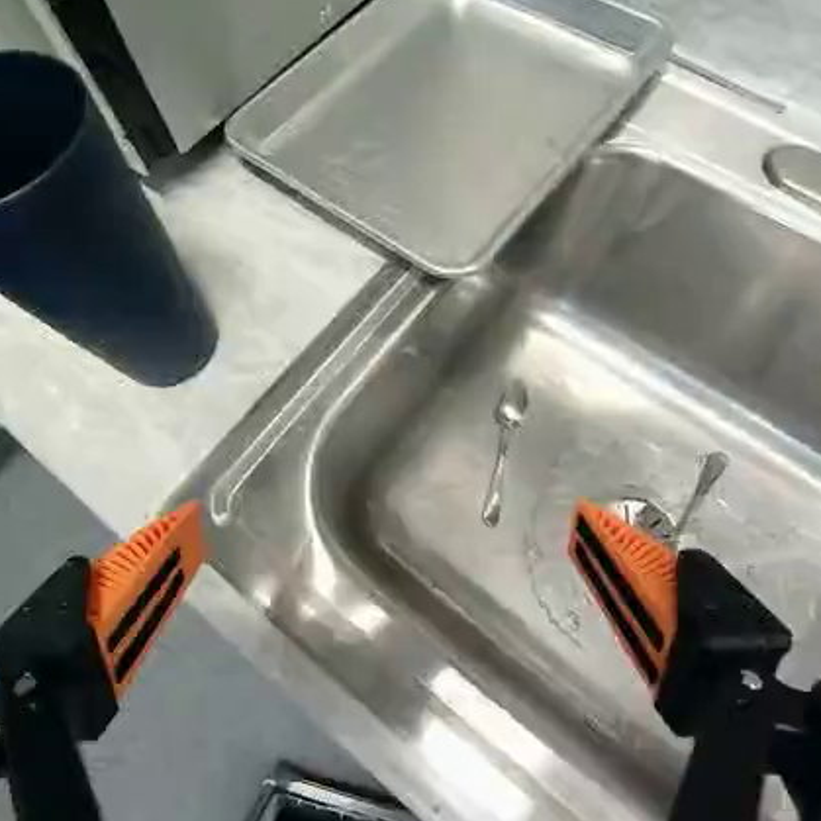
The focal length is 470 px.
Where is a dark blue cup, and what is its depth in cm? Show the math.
Pixel: (100, 259)
Endpoints: (5, 296), (113, 137)
Apparent span = √((113 − 5)² + (296 − 137)²) = 192 px
Real span ≈ 8.1 cm
Distance from the camera = focal length × real span / apparent span = 470 × 8.1 / 192 = 19.8 cm
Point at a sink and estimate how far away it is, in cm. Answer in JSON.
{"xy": [757, 308], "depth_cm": 41.3}
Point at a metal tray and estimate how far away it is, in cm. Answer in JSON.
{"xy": [463, 102], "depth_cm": 39.5}
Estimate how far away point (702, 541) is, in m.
0.480
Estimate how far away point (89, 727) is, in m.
0.115
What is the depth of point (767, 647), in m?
0.105
